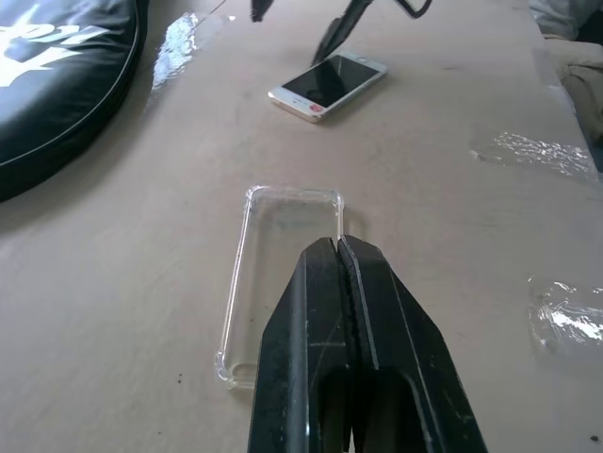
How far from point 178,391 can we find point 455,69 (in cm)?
35.9

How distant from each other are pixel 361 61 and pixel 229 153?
17.5 cm

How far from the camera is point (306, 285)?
0.070 metres

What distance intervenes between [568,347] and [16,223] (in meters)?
0.292

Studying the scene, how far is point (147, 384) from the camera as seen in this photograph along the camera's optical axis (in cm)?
15.1

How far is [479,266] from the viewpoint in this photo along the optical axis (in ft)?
0.677

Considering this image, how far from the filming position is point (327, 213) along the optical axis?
0.733ft

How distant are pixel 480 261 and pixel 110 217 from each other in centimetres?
21.0

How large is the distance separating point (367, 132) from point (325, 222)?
0.103 m

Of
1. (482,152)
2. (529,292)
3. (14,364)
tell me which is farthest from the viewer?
(482,152)

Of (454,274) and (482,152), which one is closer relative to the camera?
(454,274)

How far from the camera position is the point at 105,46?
0.284 metres

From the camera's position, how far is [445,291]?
194mm

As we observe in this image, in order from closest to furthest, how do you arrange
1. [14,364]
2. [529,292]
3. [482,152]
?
1. [14,364]
2. [529,292]
3. [482,152]

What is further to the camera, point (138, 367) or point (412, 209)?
point (412, 209)

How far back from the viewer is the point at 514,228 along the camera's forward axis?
228 millimetres

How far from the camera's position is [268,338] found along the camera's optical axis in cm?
6.4

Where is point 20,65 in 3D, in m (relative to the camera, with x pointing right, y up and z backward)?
(-0.195, 0.111, -0.253)

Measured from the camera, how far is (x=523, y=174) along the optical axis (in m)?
0.263

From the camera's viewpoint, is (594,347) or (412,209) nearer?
(594,347)

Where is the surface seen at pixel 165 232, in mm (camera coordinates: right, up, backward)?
(-75, -3, -204)

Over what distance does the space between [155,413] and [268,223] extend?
0.110 m

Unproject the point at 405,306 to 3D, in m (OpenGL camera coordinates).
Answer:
(0.019, -0.014, -0.066)
